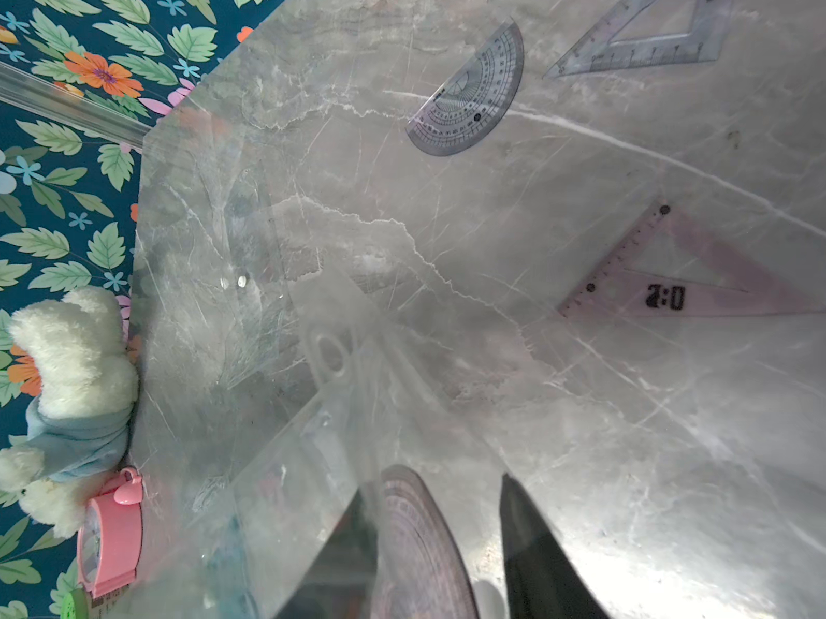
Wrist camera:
Input: Distance from the jaw tips to the pink protractor @ x=418, y=537 along the approach axis in centimetres? Leave out the unit.
Output: 8.0
Input: How far should the hand move laterally to line up with the pink set square @ x=692, y=285 in centimetres?
Output: right by 12.4
Input: What is the projected distance from the fingertips to the pink set square @ x=692, y=285 along the approach direction in centimetres? Leave out the unit.
Output: 9.0
Input: What's the left-right and up-down distance between where the gripper is pointing and the pink protractor @ x=418, y=537 in centimetres?
Output: left by 1.0, then down by 14.8
Input: Which way, up or down in the wrist camera picture, should the jaws move so they point straight at the pink set square @ x=692, y=285?
Output: up
